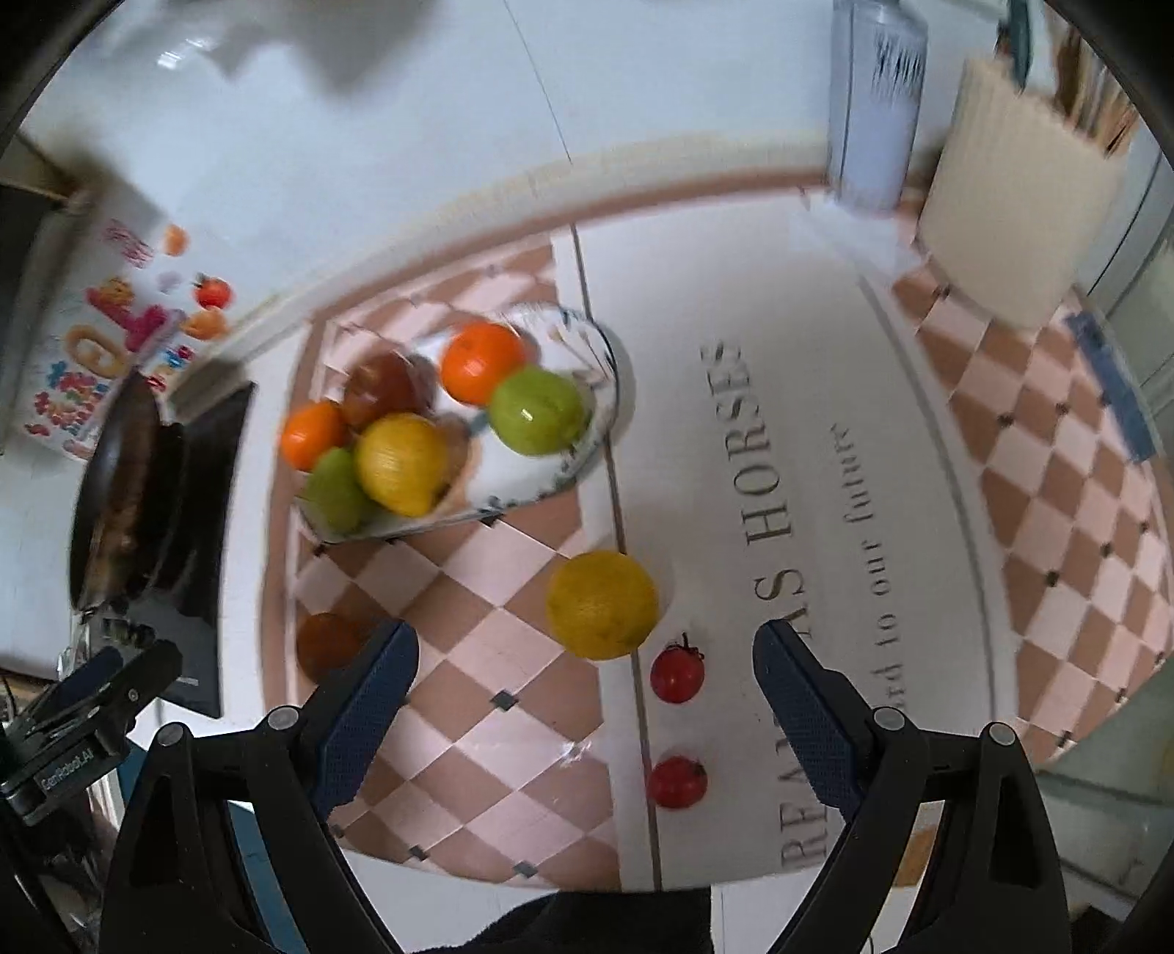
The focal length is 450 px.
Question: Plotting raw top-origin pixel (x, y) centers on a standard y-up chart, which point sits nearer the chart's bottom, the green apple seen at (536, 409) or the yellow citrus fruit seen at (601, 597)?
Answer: the green apple

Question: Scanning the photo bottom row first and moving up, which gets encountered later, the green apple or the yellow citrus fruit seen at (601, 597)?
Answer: the green apple

